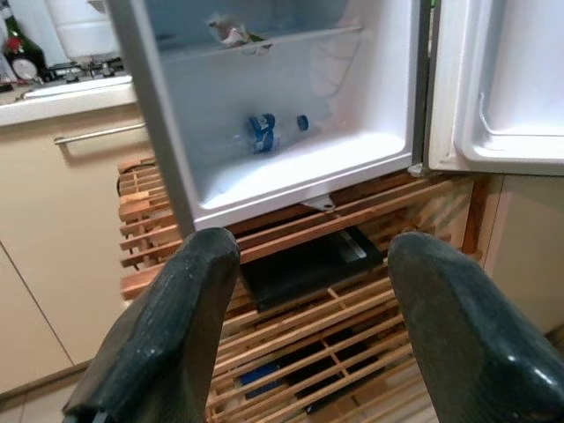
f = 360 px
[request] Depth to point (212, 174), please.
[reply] ~0.602m
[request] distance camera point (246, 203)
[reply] ~0.522m
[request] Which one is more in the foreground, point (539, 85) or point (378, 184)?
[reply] point (539, 85)
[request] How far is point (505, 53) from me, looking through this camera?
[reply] ~0.447m
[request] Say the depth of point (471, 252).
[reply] ~0.697m
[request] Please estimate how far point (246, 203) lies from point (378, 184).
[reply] ~0.235m
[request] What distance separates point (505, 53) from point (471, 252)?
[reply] ~0.386m
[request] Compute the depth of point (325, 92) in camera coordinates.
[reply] ~0.698m
